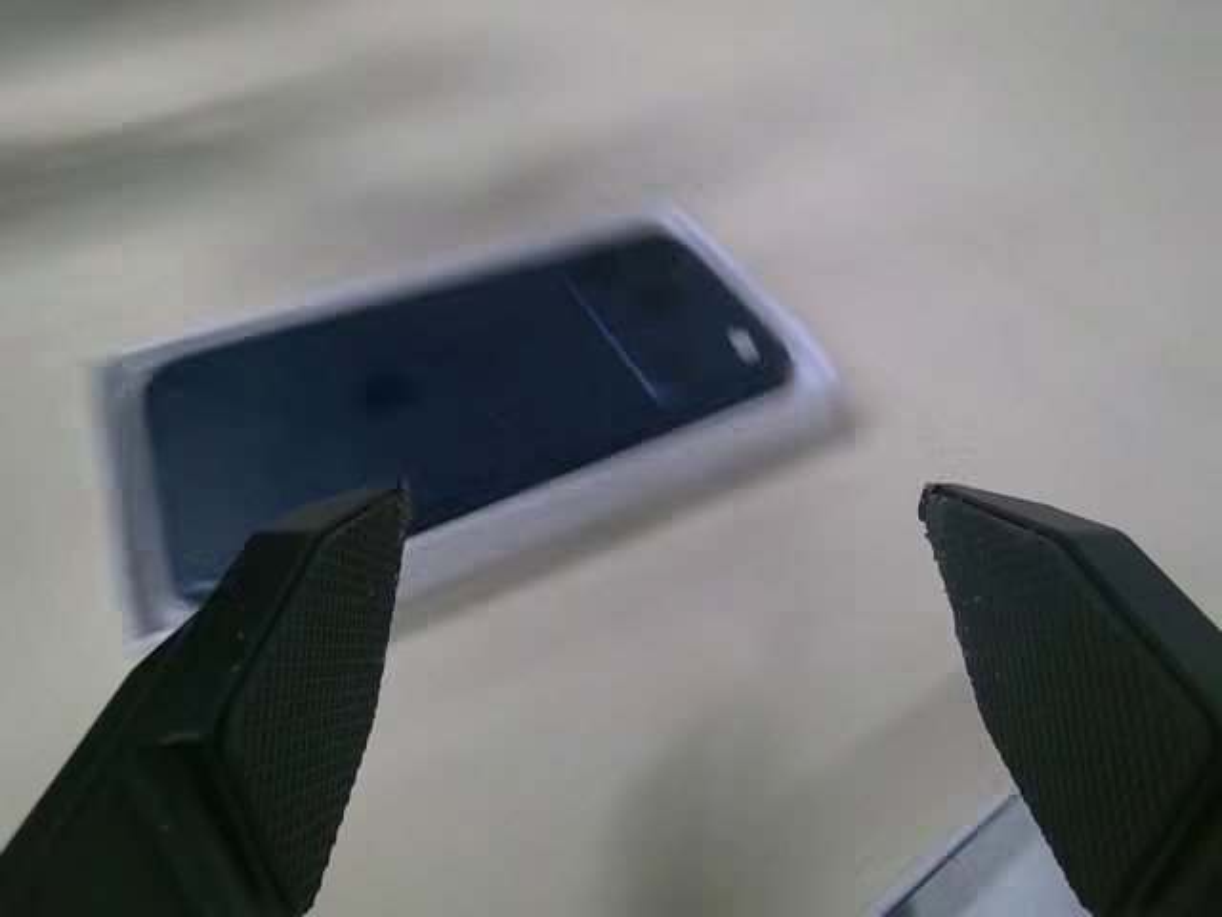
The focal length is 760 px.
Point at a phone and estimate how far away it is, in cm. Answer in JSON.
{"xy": [631, 362], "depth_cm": 20.4}
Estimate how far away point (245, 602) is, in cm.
6.6
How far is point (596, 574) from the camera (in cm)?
16.7
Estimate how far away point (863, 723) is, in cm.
13.1
